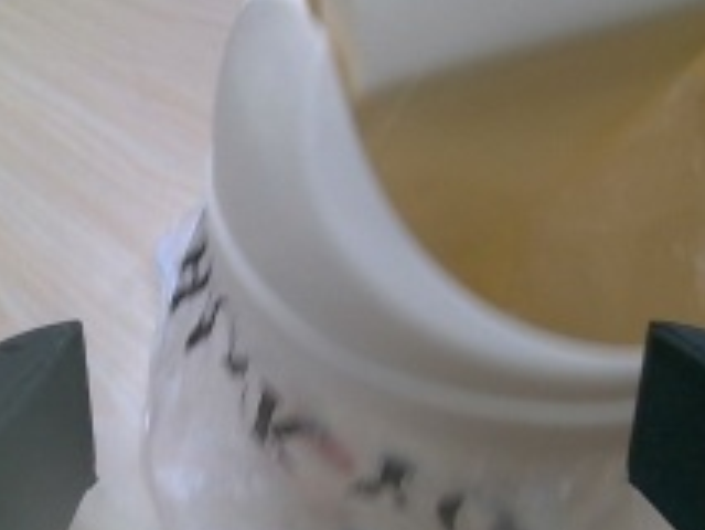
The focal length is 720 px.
Work out which of point (21, 501) and point (223, 84) is closer to the camera. Reply in plain English.
Answer: Point (21, 501).
quick check: point (187, 452) or point (276, 375) closer to cam? Reply in plain English.
Answer: Point (276, 375) is closer to the camera.
Estimate depth: point (345, 299). Reply in plain English.
Answer: The camera is 12.1 centimeters from point (345, 299).
Range to point (666, 154)? Reply in plain English.
Answer: It's roughly 20.0 centimeters from the lens.
Point (643, 180) — depth? Reply in plain English.
Answer: About 20.6 centimeters.
Can you measure point (276, 375) to point (223, 84)? Reply in plain English.
Answer: I'd say 5.9 centimeters.
